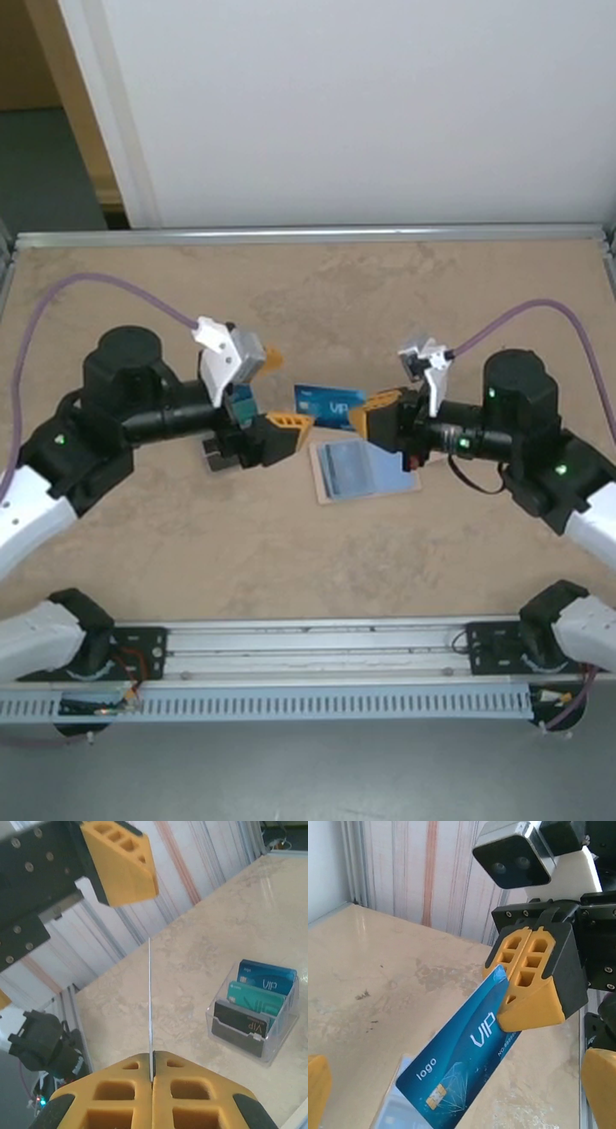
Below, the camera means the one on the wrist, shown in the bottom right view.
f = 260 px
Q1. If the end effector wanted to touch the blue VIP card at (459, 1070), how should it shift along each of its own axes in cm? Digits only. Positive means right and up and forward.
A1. (0, -4, 3)

